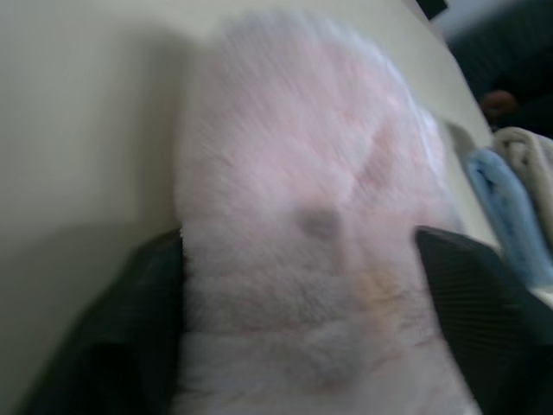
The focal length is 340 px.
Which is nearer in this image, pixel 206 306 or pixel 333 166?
pixel 206 306

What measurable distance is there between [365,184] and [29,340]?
0.105 m

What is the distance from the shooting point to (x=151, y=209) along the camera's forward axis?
84 millimetres

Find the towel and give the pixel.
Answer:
(311, 225)

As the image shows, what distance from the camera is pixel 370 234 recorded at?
0.113 m

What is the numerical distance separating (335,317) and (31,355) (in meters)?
0.065

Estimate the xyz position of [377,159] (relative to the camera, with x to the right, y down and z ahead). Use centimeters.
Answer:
(3.8, -1.9, 12.9)

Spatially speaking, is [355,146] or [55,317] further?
[355,146]

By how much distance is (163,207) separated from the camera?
0.277 ft

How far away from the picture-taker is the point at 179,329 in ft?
0.246

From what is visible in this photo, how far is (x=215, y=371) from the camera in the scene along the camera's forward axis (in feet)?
0.236

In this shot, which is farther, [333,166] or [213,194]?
[333,166]

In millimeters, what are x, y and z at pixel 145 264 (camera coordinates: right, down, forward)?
(-29, 12, 75)

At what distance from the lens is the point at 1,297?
0.065 m

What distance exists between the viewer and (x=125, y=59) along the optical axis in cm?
10.5

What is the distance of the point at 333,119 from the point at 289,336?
7.4 centimetres

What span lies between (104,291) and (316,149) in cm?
7.2

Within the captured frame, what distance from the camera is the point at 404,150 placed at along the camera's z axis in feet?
0.451
